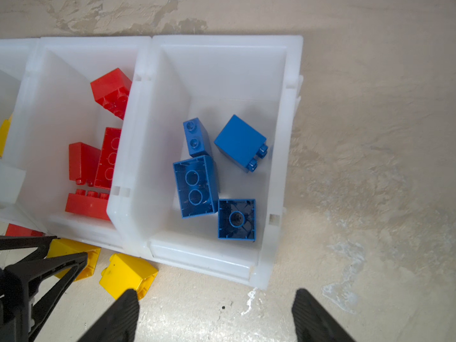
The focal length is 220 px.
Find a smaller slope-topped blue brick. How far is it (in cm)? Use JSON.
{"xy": [241, 143], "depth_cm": 19.9}
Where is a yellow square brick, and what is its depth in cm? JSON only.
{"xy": [128, 272], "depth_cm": 20.9}
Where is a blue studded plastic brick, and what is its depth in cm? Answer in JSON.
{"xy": [194, 171], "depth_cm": 19.0}
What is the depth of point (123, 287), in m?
0.21
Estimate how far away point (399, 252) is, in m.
0.19
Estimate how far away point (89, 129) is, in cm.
26.6
